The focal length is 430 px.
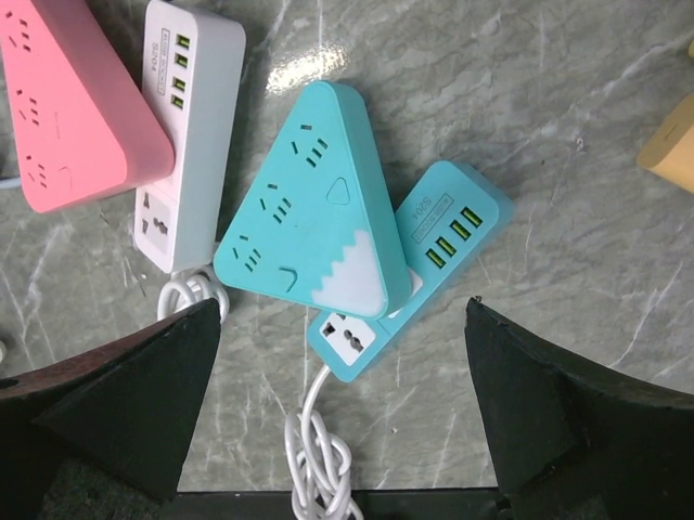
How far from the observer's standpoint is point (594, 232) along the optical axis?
0.858 ft

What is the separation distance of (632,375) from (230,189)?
0.312 meters

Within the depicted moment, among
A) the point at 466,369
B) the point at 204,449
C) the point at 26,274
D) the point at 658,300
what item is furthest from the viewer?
the point at 204,449

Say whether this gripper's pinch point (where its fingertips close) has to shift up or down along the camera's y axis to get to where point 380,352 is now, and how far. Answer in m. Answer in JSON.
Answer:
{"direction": "down", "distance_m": 0.043}

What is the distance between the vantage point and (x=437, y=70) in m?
0.241

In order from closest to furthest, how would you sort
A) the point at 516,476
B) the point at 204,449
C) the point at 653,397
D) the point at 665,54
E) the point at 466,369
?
1. the point at 653,397
2. the point at 516,476
3. the point at 665,54
4. the point at 466,369
5. the point at 204,449

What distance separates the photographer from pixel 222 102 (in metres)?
0.243

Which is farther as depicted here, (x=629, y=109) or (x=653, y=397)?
(x=629, y=109)

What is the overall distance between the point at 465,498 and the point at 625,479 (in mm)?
371

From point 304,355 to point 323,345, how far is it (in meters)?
0.060

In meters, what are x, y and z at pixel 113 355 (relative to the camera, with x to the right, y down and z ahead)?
(-0.054, 0.022, 0.095)

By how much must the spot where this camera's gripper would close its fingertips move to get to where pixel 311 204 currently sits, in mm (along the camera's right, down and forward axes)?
(-19, -49, 92)

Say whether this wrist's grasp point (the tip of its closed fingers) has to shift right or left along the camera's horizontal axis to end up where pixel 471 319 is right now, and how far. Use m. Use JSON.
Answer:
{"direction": "right", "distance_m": 0.044}

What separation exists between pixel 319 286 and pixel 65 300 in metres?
0.271

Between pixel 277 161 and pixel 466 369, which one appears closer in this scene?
pixel 277 161

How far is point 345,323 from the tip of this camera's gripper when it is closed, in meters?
0.136

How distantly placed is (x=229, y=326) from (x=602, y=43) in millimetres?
316

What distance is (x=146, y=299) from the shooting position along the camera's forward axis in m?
0.357

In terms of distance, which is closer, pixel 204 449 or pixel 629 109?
pixel 629 109

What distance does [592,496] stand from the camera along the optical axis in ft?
0.230

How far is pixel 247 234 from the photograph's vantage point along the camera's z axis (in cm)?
27.1

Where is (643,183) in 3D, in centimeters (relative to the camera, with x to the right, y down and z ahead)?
(16.7, -4.3, 24.5)

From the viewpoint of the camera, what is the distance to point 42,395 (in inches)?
2.76

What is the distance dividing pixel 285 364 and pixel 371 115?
0.697ft

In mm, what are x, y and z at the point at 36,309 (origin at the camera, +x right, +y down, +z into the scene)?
(-295, 47, 389)

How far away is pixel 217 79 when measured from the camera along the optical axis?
0.767ft

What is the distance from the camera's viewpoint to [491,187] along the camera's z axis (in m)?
0.236
